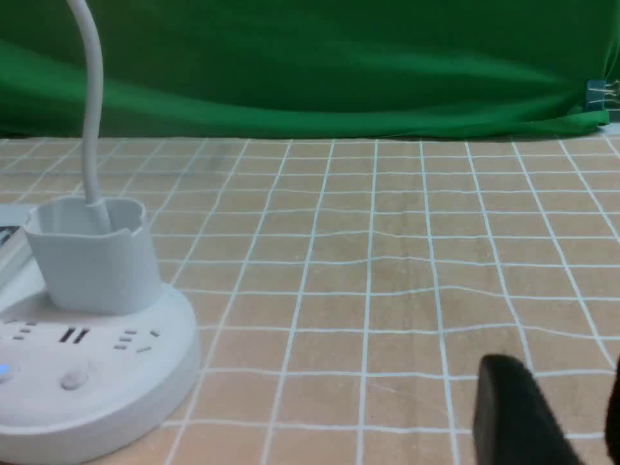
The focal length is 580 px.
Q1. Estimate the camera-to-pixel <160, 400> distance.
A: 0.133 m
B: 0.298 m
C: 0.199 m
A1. B

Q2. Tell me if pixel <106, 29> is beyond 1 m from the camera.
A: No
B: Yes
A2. A

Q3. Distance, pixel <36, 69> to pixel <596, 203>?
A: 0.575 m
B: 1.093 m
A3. A

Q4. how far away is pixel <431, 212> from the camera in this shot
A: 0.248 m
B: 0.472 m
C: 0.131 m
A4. B

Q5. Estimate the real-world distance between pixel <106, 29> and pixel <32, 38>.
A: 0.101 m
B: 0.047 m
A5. A

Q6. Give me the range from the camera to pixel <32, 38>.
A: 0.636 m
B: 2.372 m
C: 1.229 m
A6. A

